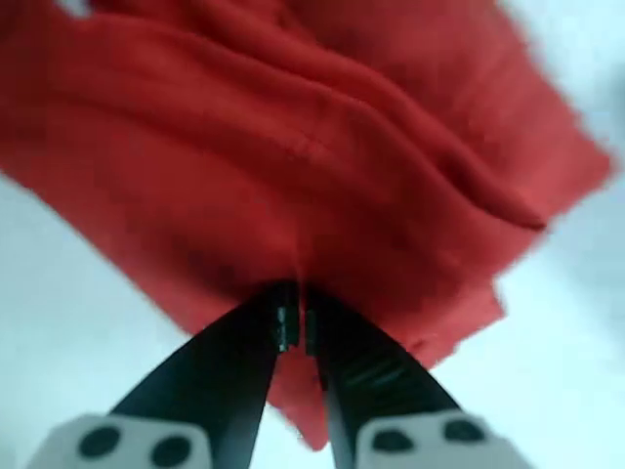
Point [556, 390] or point [462, 158]: which one is farther away from the camera?
That's point [556, 390].
Of point [575, 365] and point [296, 73], which is a longer way from the camera?
Point [575, 365] sits farther back.
Find the distance between point [99, 194] and the camera. (in cm)
Estimated at 12.1 cm.
What's the z-distance of point [411, 328] from the camera, in cm?
Estimated at 13.1 cm.
Quick sanity check: point [284, 428] more than 26 cm out from the camera?
No
